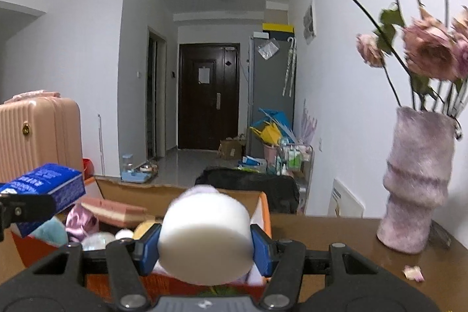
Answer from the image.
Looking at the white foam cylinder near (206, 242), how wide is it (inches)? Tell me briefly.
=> Around 2 inches across.
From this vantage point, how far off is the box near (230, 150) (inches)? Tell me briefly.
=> The camera is 163 inches from the box near (230, 150).
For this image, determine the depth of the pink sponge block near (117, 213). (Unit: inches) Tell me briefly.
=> Somewhere near 14 inches.
